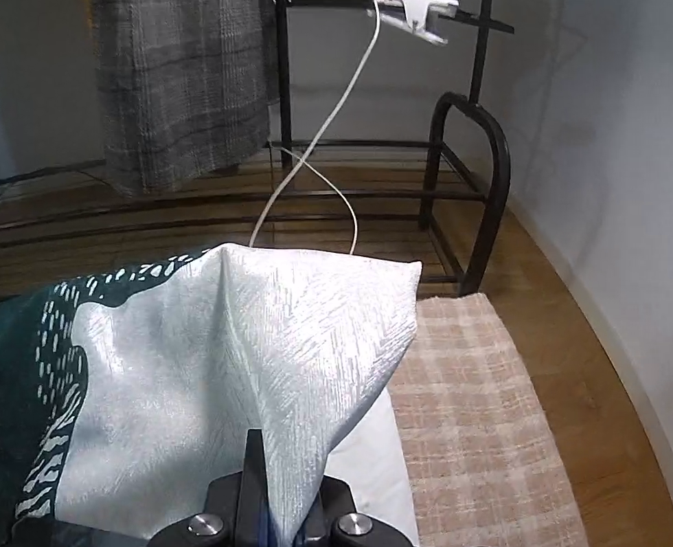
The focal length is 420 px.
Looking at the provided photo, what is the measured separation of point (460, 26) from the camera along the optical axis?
3.480 ft

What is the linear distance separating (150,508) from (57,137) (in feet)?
4.521

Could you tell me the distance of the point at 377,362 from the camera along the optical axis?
3.95 inches

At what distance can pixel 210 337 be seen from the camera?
113 mm

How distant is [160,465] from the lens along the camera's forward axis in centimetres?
9.9

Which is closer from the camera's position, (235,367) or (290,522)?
(290,522)

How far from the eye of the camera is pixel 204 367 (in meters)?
0.111

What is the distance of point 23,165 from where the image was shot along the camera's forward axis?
43.61 inches

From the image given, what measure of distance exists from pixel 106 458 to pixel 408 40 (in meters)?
1.262

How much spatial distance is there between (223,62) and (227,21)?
59 mm

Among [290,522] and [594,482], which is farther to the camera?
[594,482]

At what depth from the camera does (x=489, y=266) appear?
3.147 feet

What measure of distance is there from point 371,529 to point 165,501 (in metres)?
0.062

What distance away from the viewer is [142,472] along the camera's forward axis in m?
0.097

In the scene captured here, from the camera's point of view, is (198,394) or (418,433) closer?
(198,394)

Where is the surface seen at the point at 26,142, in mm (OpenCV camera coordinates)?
(-970, -467, 1061)

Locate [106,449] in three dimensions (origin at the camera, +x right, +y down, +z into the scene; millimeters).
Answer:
(-63, 48, 98)

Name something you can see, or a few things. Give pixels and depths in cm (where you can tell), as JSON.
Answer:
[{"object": "white clip lamp", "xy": [415, 11], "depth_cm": 46.6}, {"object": "black metal rack", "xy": [470, 162]}, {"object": "grey plaid fabric", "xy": [182, 25], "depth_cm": 42.3}]
